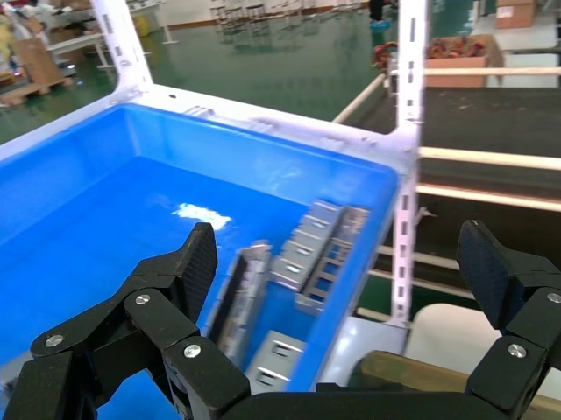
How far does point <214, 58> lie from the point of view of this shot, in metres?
4.520
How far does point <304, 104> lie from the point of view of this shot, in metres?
3.469
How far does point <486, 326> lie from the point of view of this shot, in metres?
0.603
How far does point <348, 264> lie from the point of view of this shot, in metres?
0.275
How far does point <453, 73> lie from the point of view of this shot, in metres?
1.446
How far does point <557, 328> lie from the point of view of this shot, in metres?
0.085
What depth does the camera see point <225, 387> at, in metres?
0.077
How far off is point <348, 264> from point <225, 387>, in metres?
0.207
